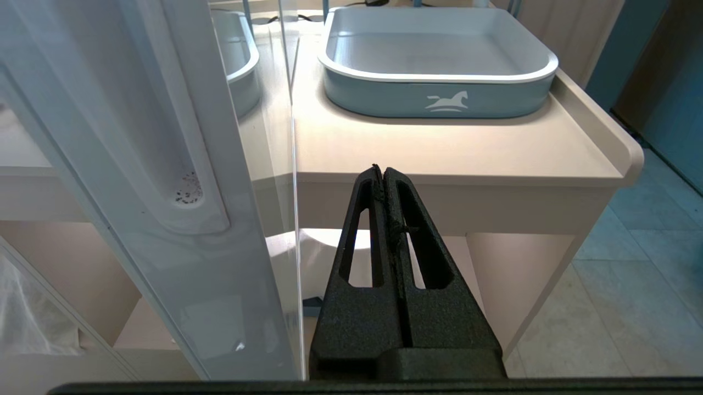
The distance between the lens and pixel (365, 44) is 0.691 metres.
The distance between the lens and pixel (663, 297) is 1.338 metres.
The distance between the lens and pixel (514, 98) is 0.472 metres.
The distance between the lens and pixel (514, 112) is 0.485 metres.
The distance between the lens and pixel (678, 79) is 1.868 metres.
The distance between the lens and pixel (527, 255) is 0.619 metres.
